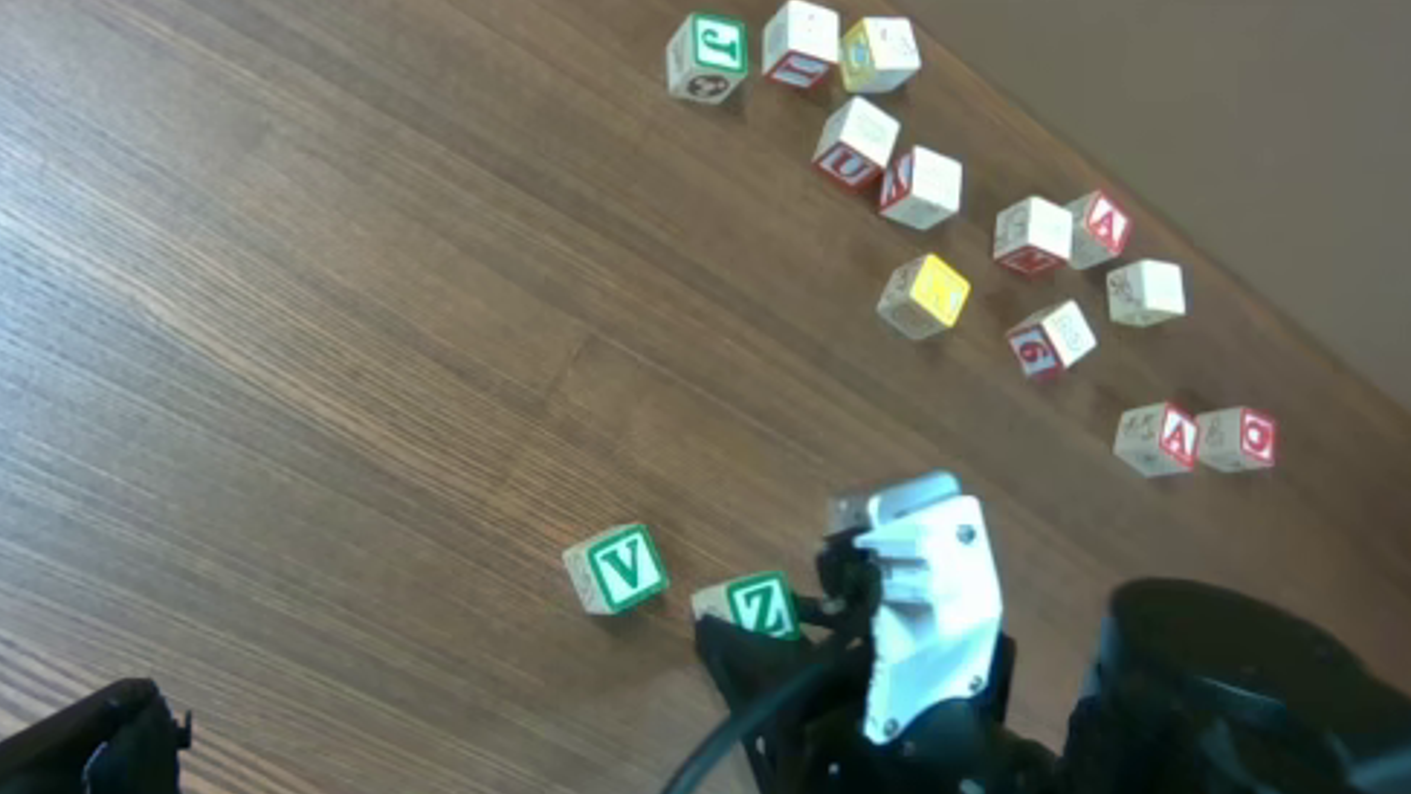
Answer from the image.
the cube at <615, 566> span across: 36 mm
